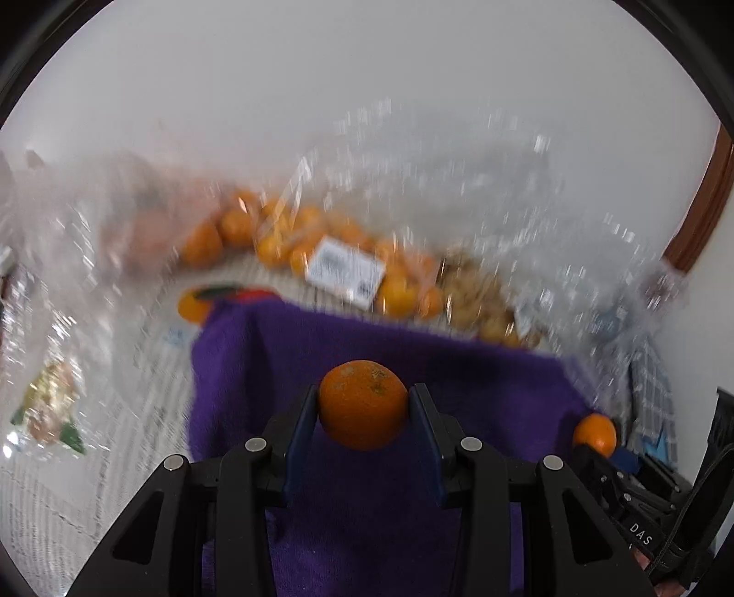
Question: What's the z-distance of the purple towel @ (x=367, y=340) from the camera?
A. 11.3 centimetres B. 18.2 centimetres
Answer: B. 18.2 centimetres

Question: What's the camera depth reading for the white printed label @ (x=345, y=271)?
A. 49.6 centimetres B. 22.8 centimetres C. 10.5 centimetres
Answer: B. 22.8 centimetres

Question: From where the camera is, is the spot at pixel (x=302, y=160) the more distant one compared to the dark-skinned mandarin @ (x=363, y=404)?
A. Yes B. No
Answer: A. Yes

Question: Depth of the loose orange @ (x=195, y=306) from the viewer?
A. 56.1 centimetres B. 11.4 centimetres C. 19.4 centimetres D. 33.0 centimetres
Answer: C. 19.4 centimetres

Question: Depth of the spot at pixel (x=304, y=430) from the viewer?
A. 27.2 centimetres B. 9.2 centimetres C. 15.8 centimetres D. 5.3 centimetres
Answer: B. 9.2 centimetres

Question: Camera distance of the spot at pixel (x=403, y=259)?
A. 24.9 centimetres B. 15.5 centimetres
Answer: A. 24.9 centimetres

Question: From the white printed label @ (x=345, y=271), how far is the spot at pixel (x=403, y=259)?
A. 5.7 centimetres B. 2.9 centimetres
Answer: A. 5.7 centimetres

